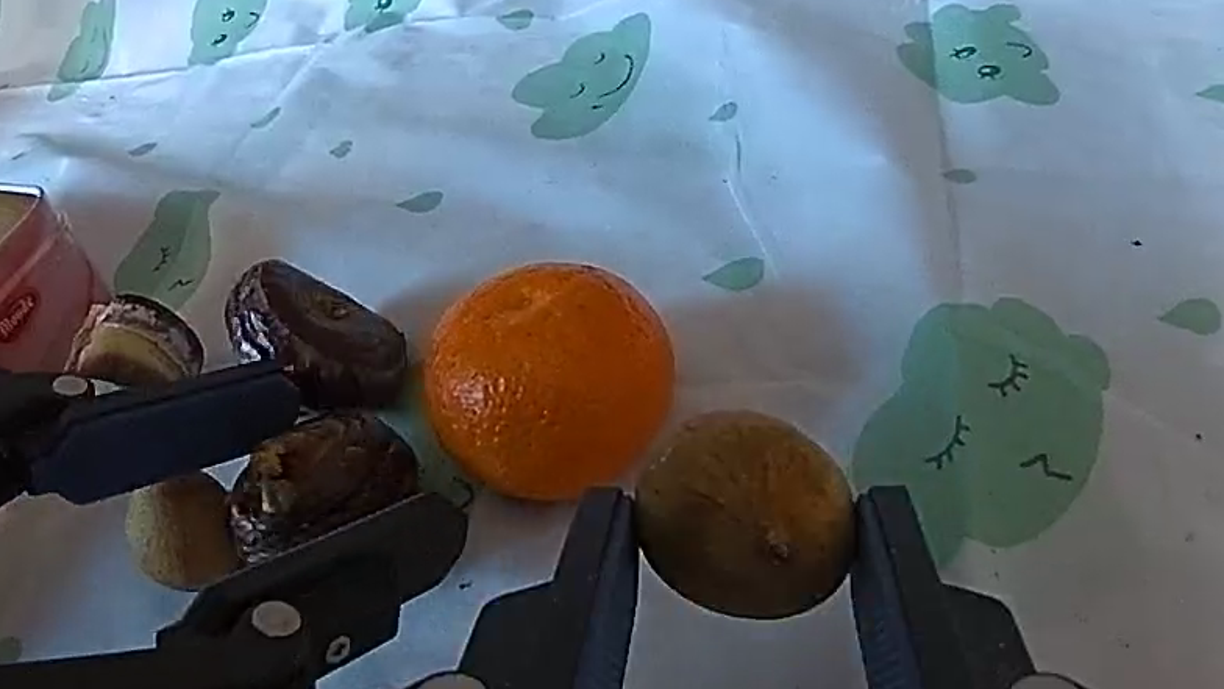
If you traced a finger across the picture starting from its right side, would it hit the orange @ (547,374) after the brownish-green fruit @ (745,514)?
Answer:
yes
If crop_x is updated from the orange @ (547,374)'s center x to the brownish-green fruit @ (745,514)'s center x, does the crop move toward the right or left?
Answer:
right
